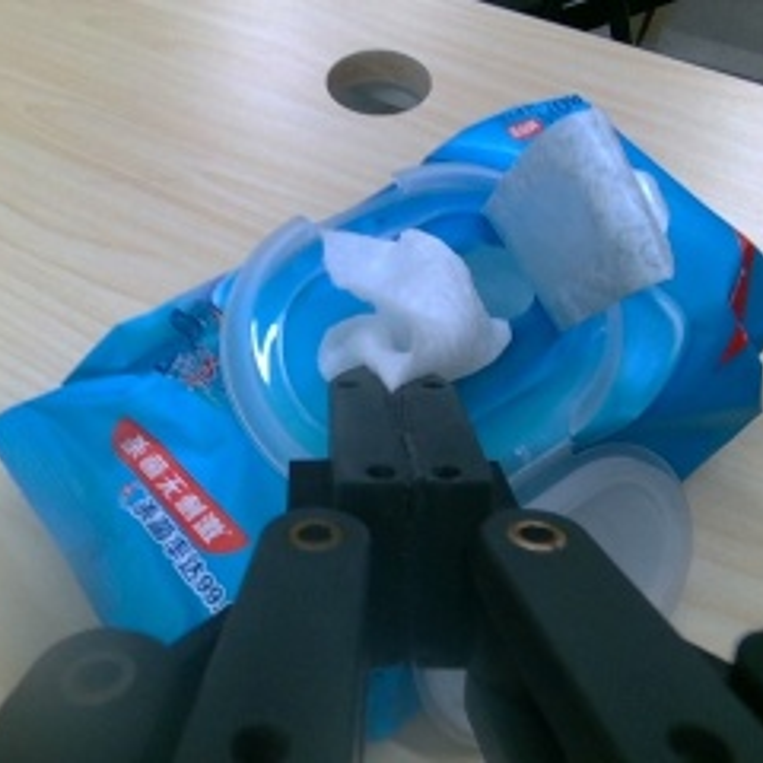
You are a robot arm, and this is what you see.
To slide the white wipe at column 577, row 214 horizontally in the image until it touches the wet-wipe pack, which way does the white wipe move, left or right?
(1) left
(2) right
1
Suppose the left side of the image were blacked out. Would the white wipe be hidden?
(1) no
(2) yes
1
